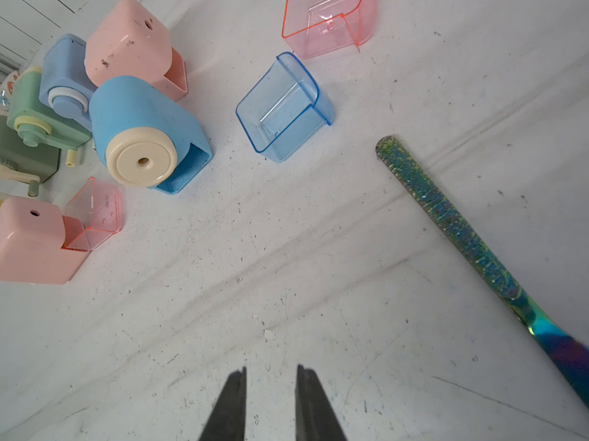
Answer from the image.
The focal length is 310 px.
Camera distance of the surface at (407, 38)? Round it. Tell me briefly.
Looks like 21 centimeters.
how much further is the surface at (259, 102) than the surface at (484, 237) from the cam
Round it. Tell me briefly.
It's 9 centimeters deeper.
The surface at (463, 198) to the surface at (435, 354), how far? Round it. Tell me briefly.
Roughly 8 centimeters.
Compute the depth of the surface at (332, 380) in camera coordinates. Round it. Tell me briefly.
It's roughly 18 centimeters from the lens.
Could you work out the distance between the surface at (59, 422) and the surface at (407, 38)? Round it. Tell me briefly.
Just about 43 centimeters.
